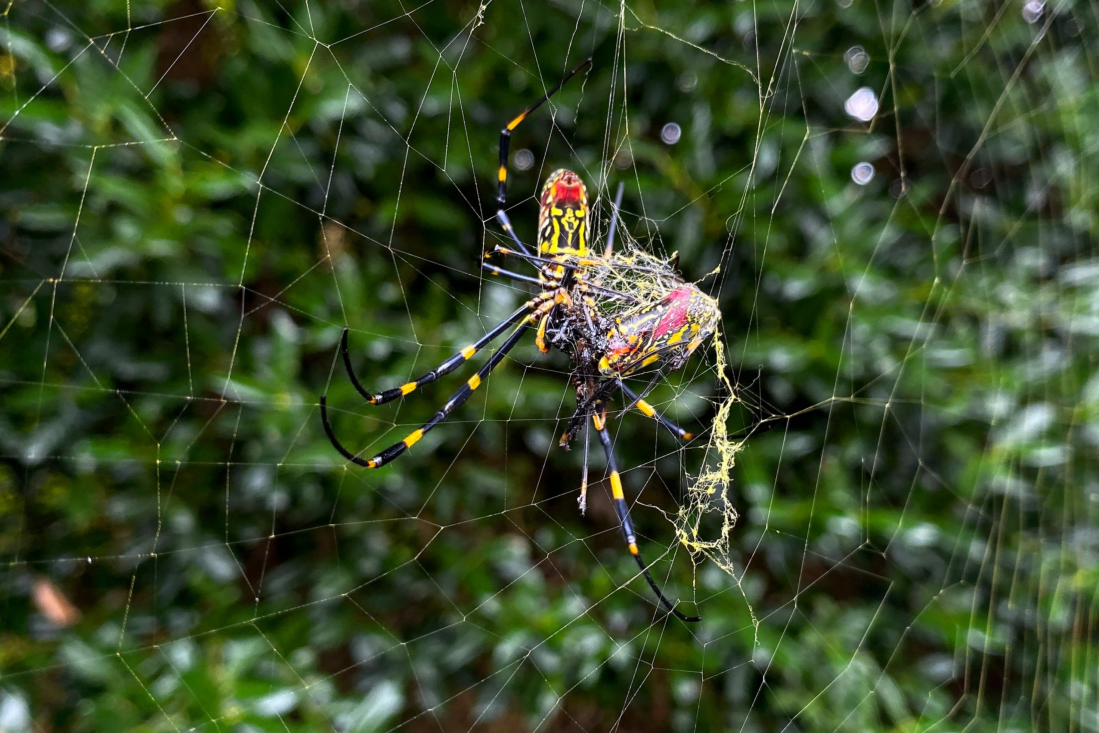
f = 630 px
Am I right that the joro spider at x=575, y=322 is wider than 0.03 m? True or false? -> True.
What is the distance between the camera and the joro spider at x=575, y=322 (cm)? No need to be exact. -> 9 cm.
